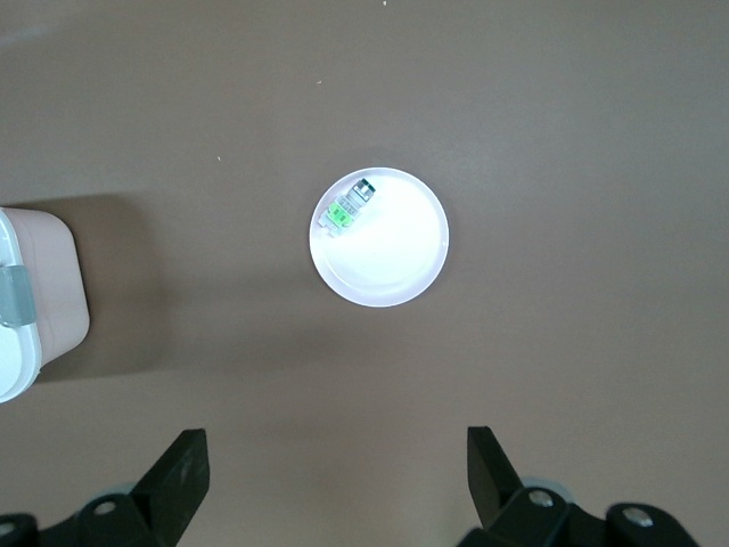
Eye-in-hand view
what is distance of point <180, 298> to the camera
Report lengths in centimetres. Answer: Maybe 61.8 cm.
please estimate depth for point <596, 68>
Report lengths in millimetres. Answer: Roughly 560 mm.
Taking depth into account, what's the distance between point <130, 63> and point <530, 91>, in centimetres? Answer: Roughly 52.4 cm in a straight line.
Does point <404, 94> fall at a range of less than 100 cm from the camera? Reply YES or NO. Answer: YES
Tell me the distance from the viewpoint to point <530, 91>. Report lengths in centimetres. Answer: Roughly 56.7 cm from the viewpoint.
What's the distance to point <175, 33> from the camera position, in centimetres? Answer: It's about 56.8 cm away.
